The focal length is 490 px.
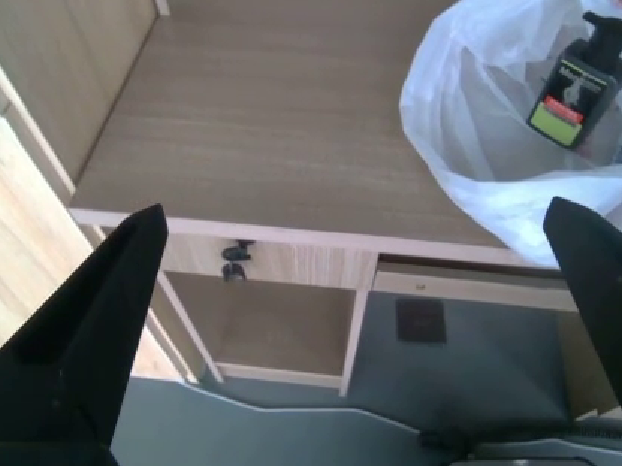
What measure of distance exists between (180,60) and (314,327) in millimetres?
617

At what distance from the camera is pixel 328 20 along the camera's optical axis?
2.099 feet

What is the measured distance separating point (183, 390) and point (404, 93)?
0.85 m

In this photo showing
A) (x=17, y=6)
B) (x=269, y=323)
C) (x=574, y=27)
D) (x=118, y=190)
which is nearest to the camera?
(x=17, y=6)

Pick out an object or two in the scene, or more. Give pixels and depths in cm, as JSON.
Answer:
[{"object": "bag", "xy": [488, 185], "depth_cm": 40.2}]

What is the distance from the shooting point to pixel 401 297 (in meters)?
1.20

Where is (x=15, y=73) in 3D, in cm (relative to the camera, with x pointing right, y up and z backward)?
(-23.2, 12.5, -38.4)

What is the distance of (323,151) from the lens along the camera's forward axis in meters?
0.51

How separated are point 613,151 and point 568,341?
70.2 centimetres

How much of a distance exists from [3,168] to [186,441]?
0.76 m

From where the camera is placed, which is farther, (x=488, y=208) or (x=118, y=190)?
(x=118, y=190)

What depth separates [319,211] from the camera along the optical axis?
470 mm

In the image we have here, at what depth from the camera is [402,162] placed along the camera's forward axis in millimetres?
507

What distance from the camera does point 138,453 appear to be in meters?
1.01

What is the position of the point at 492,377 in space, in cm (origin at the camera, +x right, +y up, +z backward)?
(40.4, -32.1, -108.6)

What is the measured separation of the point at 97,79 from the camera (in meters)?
0.51

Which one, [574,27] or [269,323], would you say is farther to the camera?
[269,323]

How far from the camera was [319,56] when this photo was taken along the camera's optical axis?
1.964 ft
